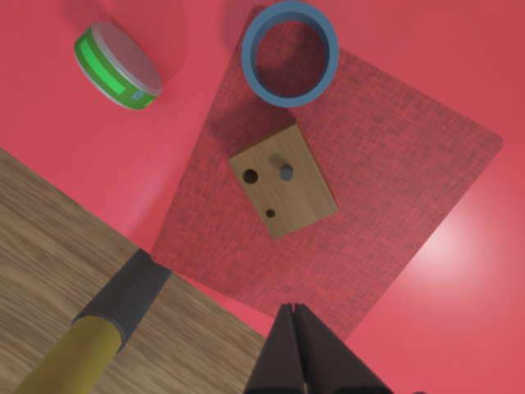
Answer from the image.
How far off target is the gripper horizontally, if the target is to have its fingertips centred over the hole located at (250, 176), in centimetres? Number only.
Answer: 5.1
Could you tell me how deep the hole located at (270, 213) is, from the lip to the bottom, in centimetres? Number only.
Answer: 1.5
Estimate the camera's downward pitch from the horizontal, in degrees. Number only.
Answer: 69
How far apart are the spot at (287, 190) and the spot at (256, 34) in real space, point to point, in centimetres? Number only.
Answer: 15.7
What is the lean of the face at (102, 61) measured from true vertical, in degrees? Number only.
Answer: 90
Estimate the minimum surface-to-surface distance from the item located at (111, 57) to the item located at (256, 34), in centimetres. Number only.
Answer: 9.4
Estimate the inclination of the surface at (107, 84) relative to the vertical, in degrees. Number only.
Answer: 69
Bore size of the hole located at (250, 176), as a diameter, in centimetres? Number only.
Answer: 1.8
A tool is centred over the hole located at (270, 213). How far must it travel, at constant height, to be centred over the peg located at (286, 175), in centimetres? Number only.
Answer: 5.4
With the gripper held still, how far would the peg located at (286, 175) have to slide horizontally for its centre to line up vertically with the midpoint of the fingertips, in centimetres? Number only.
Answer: 1.2
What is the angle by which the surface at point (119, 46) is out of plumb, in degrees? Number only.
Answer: 0
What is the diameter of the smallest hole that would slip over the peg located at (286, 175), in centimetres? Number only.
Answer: 1.3
